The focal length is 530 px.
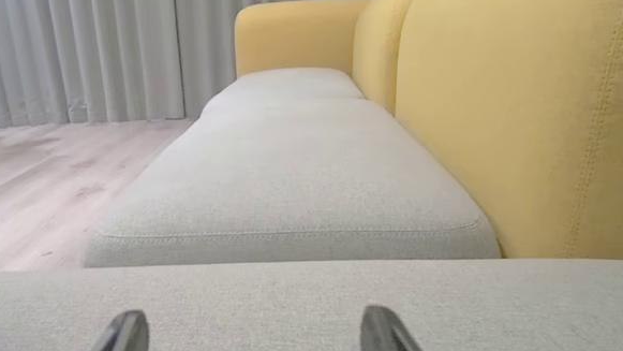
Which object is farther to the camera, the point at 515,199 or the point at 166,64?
the point at 166,64

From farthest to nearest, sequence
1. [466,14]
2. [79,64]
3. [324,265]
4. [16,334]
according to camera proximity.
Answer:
[79,64] > [466,14] > [324,265] > [16,334]

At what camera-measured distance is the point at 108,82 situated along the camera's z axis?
3896 millimetres

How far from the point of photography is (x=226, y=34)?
3868 millimetres

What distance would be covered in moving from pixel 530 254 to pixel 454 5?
0.611 m

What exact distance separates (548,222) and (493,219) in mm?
118

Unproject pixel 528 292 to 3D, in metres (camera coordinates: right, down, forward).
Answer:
(0.165, 0.090, 0.414)

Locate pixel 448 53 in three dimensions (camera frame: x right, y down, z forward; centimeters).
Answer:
(25.9, -22.7, 112.0)

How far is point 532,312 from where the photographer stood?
379 millimetres

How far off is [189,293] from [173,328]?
6.2cm

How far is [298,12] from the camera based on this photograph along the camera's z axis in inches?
116.44

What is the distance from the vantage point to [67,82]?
390.4 centimetres

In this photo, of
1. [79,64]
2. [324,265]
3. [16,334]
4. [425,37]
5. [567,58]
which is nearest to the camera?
[16,334]

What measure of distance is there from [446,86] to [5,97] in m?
3.830

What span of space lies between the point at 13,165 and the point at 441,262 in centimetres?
275.7

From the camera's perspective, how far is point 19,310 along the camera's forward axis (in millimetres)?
371

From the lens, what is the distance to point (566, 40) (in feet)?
2.102

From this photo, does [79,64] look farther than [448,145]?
Yes

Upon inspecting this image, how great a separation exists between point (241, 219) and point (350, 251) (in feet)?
0.482

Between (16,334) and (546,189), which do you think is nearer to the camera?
(16,334)

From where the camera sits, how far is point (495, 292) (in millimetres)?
412

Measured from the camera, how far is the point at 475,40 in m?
0.958

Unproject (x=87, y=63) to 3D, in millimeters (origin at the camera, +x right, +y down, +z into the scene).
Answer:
(-1619, -805, 3871)
